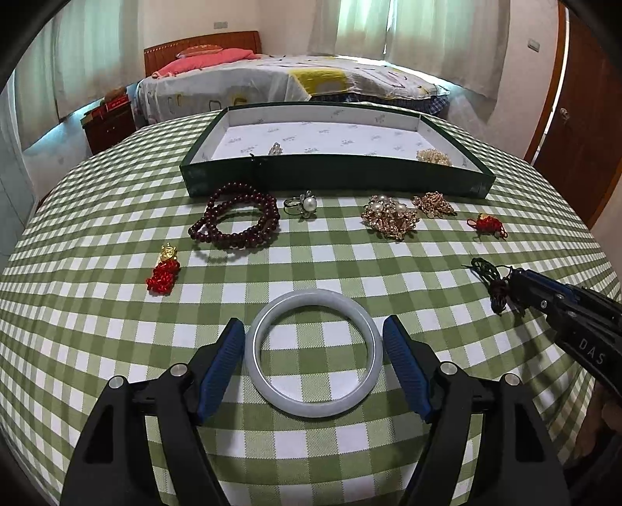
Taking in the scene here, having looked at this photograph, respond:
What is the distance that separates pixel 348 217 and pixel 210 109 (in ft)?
2.96

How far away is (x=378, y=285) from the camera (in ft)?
0.48

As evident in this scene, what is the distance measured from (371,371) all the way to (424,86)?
1.57m

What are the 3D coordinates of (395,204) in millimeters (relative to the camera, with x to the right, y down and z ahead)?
(66, -47, 185)

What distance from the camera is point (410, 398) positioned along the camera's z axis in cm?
7.3

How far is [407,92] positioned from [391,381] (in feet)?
4.14

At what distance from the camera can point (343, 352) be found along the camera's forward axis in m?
0.12

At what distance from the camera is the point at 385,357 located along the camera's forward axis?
4.58 inches

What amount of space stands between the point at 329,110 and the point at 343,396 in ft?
1.24

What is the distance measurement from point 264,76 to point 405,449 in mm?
768

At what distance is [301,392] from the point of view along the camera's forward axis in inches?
4.08

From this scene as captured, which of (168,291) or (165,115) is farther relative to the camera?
(165,115)

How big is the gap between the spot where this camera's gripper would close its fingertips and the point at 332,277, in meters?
0.03

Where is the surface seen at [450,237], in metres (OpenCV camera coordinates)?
(0.117, -0.020, 0.181)

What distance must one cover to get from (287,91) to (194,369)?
2.093 feet

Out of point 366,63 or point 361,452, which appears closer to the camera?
point 361,452

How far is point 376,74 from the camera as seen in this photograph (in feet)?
2.76

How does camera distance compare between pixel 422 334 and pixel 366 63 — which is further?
pixel 366 63

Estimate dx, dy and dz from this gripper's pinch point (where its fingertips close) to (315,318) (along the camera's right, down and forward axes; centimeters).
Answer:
(0.1, -0.3, 0.0)

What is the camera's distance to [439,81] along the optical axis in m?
1.19

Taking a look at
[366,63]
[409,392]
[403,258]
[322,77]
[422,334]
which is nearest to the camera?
[409,392]

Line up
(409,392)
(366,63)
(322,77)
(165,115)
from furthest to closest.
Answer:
(366,63) → (165,115) → (322,77) → (409,392)

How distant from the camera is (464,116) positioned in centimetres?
124.6

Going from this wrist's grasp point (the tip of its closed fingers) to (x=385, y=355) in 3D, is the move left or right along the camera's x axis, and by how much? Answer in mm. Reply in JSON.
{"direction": "right", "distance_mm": 38}

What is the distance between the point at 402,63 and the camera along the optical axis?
4.007 ft

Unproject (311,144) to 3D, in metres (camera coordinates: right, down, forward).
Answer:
(-0.004, -0.144, 0.273)

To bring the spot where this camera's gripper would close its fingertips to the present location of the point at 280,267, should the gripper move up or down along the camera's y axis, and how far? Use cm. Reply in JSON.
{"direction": "up", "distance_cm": 3.0}
